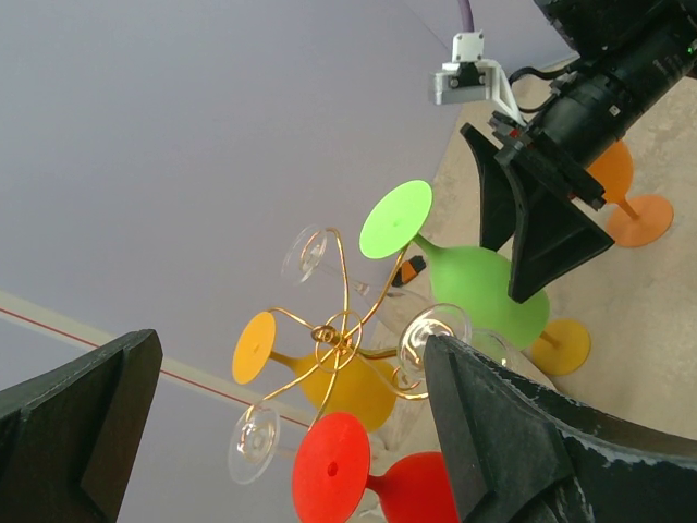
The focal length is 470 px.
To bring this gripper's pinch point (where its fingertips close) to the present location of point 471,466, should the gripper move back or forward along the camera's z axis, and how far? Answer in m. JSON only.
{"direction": "back", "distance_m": 0.035}

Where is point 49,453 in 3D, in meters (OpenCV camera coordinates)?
(-0.057, 0.036, 0.083)

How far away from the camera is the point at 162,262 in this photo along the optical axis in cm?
68.2

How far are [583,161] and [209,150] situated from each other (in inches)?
21.62

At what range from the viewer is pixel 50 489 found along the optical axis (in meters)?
0.084

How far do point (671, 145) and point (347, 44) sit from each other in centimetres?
54.5

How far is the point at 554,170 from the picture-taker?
314 millimetres

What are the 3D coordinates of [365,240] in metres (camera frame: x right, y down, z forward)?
(0.013, -0.018, 0.394)

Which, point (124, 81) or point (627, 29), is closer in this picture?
point (627, 29)

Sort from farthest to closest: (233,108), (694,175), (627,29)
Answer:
(233,108) > (694,175) > (627,29)

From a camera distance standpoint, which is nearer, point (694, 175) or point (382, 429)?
point (694, 175)

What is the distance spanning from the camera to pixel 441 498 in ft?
1.075

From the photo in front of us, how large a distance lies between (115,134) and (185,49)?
17.4cm

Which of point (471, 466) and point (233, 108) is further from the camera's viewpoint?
point (233, 108)

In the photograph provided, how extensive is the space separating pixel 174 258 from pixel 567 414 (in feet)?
2.222

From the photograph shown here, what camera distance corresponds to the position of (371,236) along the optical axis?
15.34 inches

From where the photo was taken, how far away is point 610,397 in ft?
1.740

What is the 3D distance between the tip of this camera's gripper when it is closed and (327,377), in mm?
275

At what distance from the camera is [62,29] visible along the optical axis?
23.67 inches

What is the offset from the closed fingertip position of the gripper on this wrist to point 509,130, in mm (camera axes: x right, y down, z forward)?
(131, -118, 191)

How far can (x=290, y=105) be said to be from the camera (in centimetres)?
80.0

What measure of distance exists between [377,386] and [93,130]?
20.30 inches

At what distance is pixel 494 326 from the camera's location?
408 millimetres

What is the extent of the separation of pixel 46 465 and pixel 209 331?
66.2 cm

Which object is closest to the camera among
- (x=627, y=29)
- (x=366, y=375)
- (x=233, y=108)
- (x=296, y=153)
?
(x=627, y=29)

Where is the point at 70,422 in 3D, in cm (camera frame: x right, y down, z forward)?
(-5.7, 3.3, 9.1)

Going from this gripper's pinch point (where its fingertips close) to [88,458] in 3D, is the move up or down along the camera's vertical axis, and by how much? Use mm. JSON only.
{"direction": "down", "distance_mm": 18}
